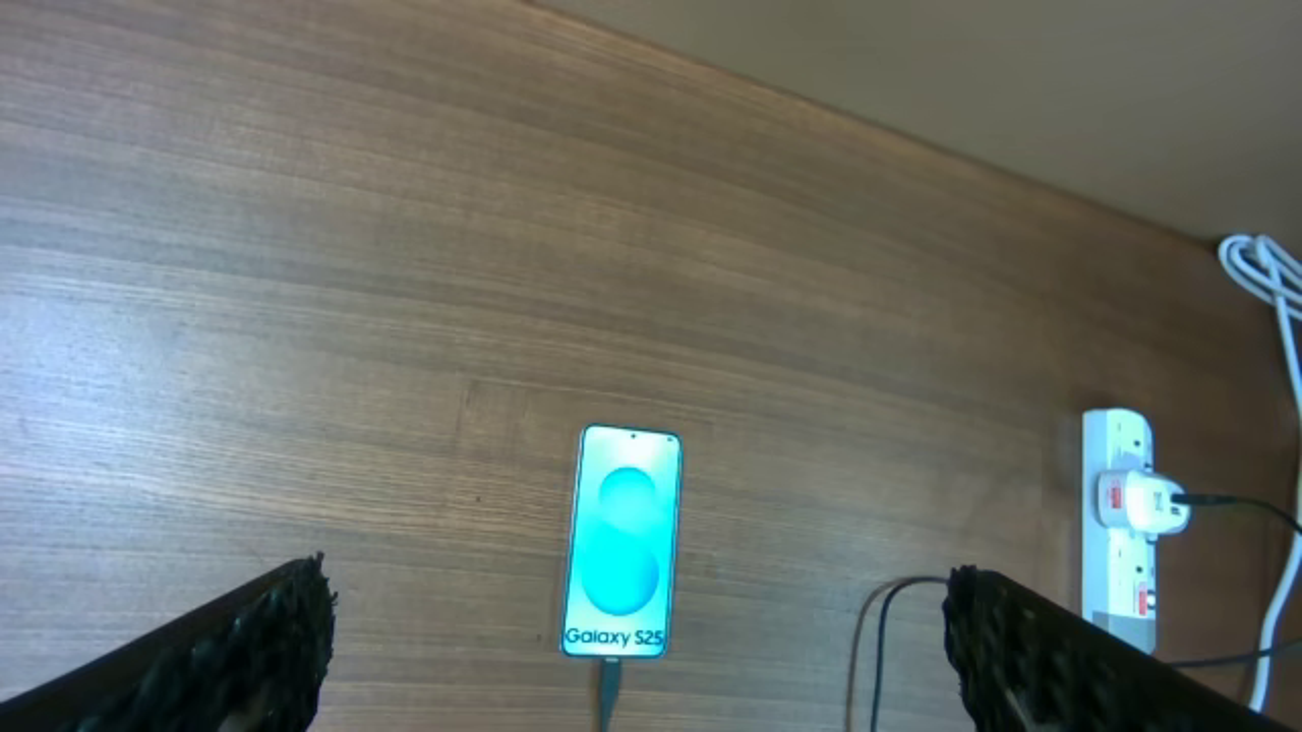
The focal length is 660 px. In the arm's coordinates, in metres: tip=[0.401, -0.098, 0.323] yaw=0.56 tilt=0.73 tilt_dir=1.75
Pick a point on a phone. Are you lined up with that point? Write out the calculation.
Phone: pixel (631, 458)
Going straight down, the gripper lands at: (477, 529)
Error right in the image ≈ 0.097 m
Error up in the image ≈ 0.047 m
Image right, in the arm's axes = (cos(yaw), sin(yaw)) = (cos(0.56), sin(0.56)) = (0.847, 0.531)
Image up, in the arm's axes = (-sin(yaw), cos(yaw)) = (-0.531, 0.847)
Move = error right · image right + error up · image up = 0.097 · (0.847, 0.531) + 0.047 · (-0.531, 0.847) = (0.057, 0.091) m
Target = tip + move = (0.401, -0.098) + (0.057, 0.091) = (0.458, -0.007) m
Distance to move = √(0.057² + 0.091²) = 0.107 m
Lined up (within 0.02 m)? 0.107 ≥ 0.02, so no
